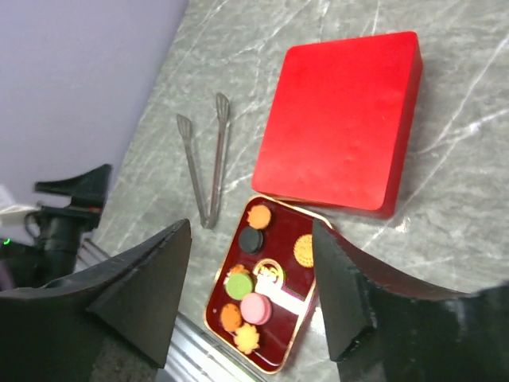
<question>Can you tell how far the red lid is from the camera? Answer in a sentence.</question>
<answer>From the viewpoint of this photo, the red lid is 420 millimeters away.</answer>
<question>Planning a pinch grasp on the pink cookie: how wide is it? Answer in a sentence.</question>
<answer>Edge to edge, the pink cookie spans 51 millimeters.</answer>
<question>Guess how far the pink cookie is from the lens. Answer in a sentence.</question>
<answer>The distance from the camera to the pink cookie is 482 millimeters.</answer>
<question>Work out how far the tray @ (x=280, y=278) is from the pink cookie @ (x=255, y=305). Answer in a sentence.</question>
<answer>The segment joining the tray @ (x=280, y=278) and the pink cookie @ (x=255, y=305) has a length of 56 millimeters.</answer>
